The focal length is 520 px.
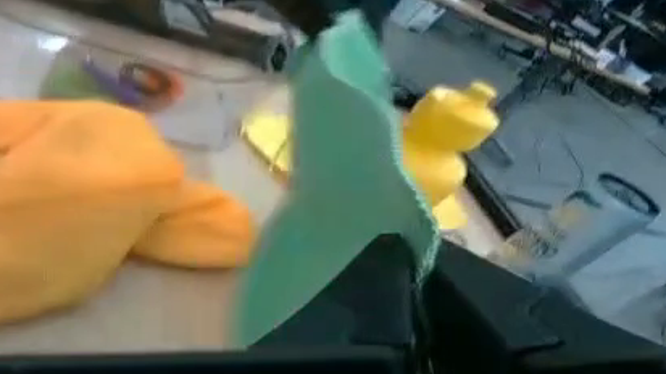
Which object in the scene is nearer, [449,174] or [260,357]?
[260,357]

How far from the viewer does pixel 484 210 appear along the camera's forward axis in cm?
64.7

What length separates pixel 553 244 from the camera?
1.434 feet

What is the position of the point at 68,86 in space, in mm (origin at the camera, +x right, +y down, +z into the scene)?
(-206, -79, 427)

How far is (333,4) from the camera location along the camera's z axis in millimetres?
191

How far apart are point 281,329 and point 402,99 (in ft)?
2.32

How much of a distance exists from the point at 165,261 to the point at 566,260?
1.019 feet

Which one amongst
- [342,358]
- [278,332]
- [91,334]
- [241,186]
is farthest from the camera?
[241,186]

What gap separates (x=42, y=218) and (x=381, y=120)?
0.871 feet

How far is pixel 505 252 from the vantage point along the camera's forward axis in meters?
0.47

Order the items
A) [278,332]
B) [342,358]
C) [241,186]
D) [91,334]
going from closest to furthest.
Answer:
[342,358] < [278,332] < [91,334] < [241,186]

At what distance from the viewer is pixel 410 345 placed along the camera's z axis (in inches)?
2.55

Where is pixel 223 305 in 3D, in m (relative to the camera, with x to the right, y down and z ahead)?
(-0.073, 0.079, 0.370)

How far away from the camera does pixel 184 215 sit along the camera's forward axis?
1.257ft

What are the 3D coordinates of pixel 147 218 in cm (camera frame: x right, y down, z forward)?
(-11.9, 2.0, 35.3)

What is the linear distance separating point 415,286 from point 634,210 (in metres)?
0.39

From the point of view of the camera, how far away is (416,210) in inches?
4.07

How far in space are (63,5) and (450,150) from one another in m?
0.39

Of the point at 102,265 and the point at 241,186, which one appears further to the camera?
the point at 241,186

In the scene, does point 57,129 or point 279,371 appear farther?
point 57,129

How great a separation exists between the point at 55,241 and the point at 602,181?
0.39 m

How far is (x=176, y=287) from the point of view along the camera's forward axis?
0.36 meters

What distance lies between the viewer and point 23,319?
0.30 metres
